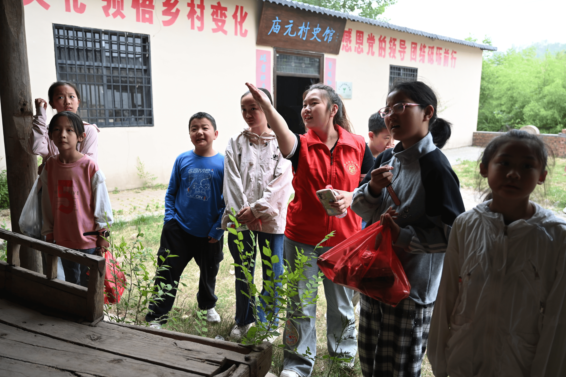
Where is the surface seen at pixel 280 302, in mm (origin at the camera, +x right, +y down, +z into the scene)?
(-12, 497, 1838)

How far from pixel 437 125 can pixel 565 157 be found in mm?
13228

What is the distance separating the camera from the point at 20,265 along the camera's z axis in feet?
9.37

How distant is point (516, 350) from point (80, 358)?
4.99 ft

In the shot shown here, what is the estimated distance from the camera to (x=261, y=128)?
2.69 m

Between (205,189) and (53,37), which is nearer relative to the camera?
(205,189)

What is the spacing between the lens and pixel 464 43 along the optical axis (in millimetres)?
13237

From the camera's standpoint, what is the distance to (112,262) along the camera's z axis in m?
2.54

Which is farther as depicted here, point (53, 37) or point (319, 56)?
point (319, 56)

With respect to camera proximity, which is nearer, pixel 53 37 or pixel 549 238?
pixel 549 238

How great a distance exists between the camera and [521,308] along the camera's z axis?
1369 mm

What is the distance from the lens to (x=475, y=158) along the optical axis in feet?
40.4

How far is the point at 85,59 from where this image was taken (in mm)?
6599

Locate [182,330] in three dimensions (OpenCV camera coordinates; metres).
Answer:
(-0.71, 0.99, 2.93)

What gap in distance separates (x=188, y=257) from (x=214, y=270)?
20 centimetres

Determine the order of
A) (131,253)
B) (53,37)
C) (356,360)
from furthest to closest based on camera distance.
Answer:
(53,37) → (356,360) → (131,253)

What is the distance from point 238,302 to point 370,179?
1467mm

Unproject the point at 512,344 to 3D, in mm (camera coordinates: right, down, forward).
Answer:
(738, 503, 1382)

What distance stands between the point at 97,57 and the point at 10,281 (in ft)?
18.4

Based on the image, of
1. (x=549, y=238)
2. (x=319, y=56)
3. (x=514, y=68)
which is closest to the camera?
(x=549, y=238)

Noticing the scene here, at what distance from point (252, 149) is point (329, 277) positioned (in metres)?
1.17

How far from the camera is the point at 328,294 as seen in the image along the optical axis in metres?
2.40

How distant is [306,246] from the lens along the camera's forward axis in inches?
89.9
